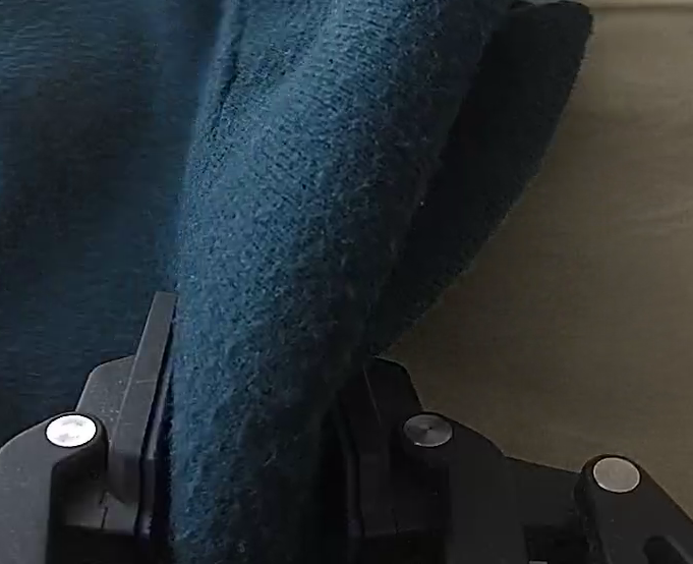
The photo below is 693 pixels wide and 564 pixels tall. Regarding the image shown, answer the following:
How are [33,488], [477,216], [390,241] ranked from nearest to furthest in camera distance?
[33,488]
[390,241]
[477,216]

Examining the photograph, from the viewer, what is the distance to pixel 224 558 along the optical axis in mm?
72

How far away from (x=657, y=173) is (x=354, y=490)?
0.101 m

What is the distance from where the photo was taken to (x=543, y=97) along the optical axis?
122 millimetres

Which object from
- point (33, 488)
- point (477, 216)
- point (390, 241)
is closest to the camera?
point (33, 488)

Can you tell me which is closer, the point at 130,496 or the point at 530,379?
the point at 130,496

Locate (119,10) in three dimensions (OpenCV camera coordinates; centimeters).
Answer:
(-6.6, -7.8, 16.0)

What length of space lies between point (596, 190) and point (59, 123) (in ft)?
0.458

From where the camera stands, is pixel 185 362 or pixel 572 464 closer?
pixel 185 362

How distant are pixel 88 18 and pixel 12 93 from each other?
32 mm

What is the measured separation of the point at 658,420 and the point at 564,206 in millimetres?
54

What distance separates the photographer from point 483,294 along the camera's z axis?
0.466 ft

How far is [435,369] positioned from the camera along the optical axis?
0.143 m

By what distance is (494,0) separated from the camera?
8.9 cm

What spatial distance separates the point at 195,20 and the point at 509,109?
0.088 m

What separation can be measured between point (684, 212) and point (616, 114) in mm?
29

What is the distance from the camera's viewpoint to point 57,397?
0.141 metres

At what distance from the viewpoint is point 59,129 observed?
0.153 m

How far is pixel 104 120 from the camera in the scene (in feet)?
0.504

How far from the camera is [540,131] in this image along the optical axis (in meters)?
0.122

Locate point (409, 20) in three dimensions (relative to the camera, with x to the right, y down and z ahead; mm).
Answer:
(10, -38, 86)

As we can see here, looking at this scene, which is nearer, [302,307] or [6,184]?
[302,307]

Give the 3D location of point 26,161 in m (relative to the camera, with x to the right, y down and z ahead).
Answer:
(-0.087, -0.031, 0.152)
